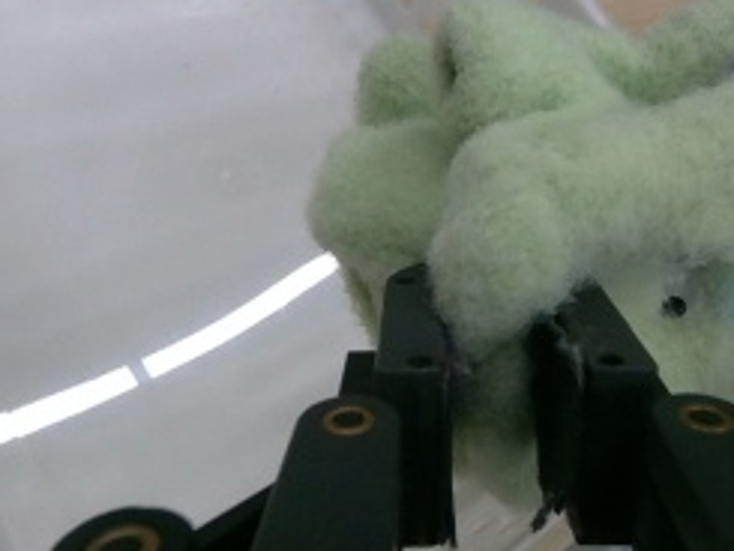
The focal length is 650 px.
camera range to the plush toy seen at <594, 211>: 3.0 in
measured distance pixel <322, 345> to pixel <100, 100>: 4.3 in
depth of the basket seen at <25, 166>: 8.1 in
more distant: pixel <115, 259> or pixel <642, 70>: pixel <115, 259>
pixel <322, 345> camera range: 8.4 in
